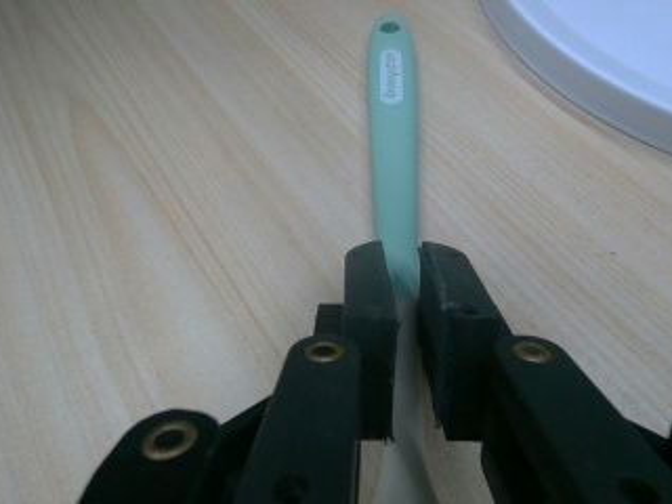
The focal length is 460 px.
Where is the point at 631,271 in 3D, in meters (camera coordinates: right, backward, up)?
(0.076, -0.113, -0.005)

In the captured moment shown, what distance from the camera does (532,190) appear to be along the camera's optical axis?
12.6 cm

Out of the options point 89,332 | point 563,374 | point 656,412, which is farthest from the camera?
point 89,332

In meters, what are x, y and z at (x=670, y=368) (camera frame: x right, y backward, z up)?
(0.078, -0.101, -0.027)

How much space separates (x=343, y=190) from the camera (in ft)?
0.434

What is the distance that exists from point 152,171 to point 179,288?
0.138 ft

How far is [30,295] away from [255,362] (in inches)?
2.57

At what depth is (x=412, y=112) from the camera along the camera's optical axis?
13.2 centimetres

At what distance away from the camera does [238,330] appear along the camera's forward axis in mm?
116

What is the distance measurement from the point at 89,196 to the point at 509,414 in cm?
13.1

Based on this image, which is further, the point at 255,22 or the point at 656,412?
the point at 255,22

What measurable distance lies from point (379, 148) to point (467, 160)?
27 mm

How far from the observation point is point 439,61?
153mm

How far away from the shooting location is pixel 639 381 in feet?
0.329

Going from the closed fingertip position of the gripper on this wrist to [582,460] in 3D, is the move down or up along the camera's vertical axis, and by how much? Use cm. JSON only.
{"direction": "down", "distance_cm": 1.6}

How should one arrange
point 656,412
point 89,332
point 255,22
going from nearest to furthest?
point 656,412, point 89,332, point 255,22

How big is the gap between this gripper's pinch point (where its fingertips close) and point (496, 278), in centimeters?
2.6

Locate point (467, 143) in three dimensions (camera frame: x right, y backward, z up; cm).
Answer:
(4.0, -13.6, 3.3)

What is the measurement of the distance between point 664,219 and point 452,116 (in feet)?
0.219

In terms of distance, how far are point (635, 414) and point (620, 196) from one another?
2.34 inches

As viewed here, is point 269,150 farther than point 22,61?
No

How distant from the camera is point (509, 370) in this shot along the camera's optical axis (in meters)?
0.064

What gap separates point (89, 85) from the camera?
0.534 feet

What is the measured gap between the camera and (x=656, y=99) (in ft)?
0.402

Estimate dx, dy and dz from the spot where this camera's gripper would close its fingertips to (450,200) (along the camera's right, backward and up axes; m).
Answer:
(0.017, -0.016, 0.021)

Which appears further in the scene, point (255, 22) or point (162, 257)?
point (255, 22)

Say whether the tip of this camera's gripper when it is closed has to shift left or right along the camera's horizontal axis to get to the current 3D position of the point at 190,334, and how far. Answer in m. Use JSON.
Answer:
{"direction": "left", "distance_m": 0.052}
